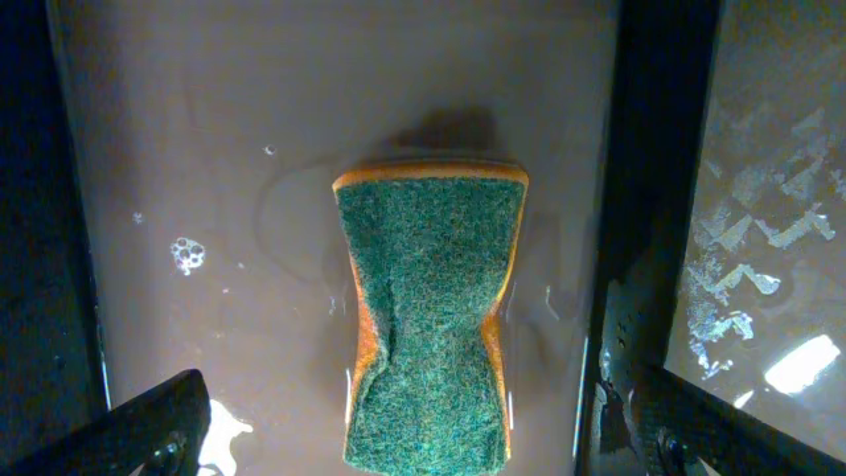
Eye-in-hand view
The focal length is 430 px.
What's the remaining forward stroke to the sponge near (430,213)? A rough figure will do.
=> I'd say 3 cm.
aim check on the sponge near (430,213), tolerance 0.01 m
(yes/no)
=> no
